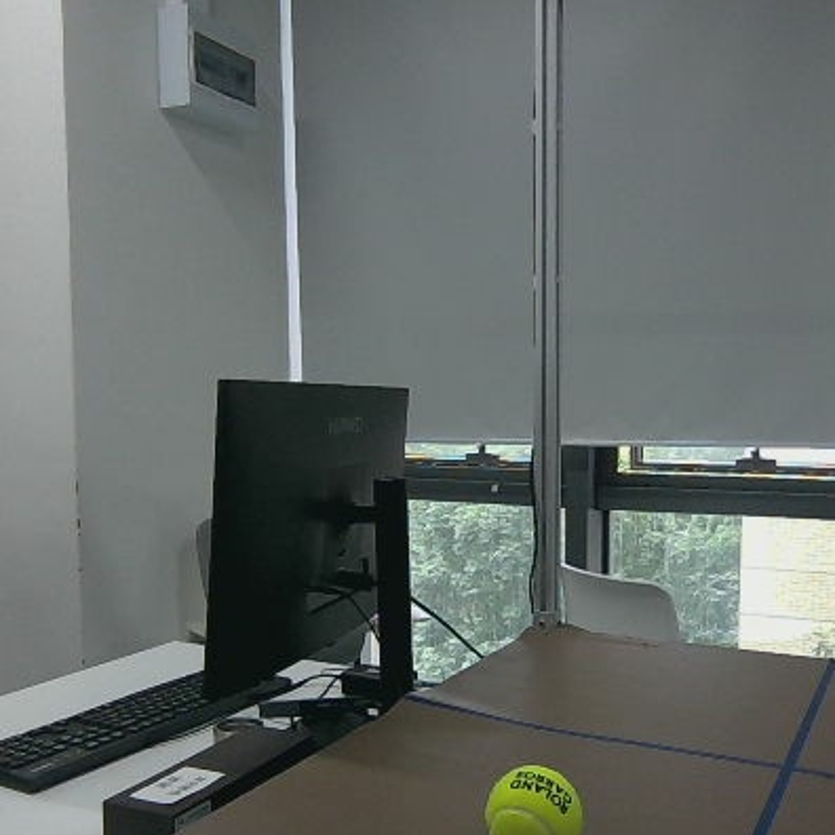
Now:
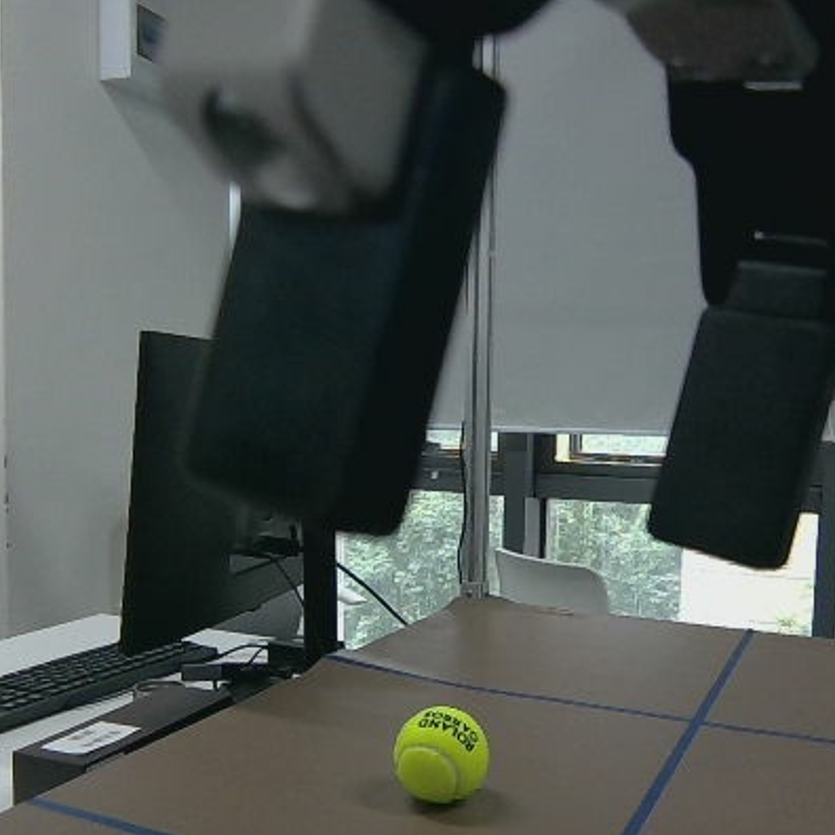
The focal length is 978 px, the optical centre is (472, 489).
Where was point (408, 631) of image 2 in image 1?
[482, 665]
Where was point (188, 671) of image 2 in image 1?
[267, 707]
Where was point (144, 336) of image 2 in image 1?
[223, 384]
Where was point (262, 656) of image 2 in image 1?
[336, 687]
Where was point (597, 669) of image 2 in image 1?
[680, 707]
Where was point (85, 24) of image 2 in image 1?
[144, 55]
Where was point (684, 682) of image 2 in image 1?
[770, 721]
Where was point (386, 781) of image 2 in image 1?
out of view
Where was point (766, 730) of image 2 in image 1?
out of view
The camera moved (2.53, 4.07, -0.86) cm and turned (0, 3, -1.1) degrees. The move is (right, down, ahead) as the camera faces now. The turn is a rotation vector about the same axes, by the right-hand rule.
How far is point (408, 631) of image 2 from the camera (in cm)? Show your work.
Same point in image 1: (482, 665)
Lens distortion: small
Corrected for the turn = (482, 665) rotated by (0, -3, 1.1) degrees = (427, 665)
Parallax in y = 665 - 631 = 34 px
Pixels from centre = 665 - 489 = 176 px
Depth = (focal length * move down - pixels from centre * move ahead) / parallax = (978 * 4.07 - 176 * (-0.86)) / 34 = (3980.46 - (-151.36)) / 34 = 4131.82 / 34 = 121.5 cm
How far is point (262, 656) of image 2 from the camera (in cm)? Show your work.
Same point in image 1: (336, 687)
Lens distortion: small
Corrected for the turn = (336, 687) rotated by (0, -3, 1.1) degrees = (280, 686)
Parallax in y = 686 - 656 = 30 px
Pixels from centre = 686 - 489 = 197 px
Depth = (focal length * move down - pixels from centre * move ahead) / parallax = (978 * 4.07 - 197 * (-0.86)) / 30 = (3980.46 - (-169.42)) / 30 = 4149.88 / 30 = 138.3 cm
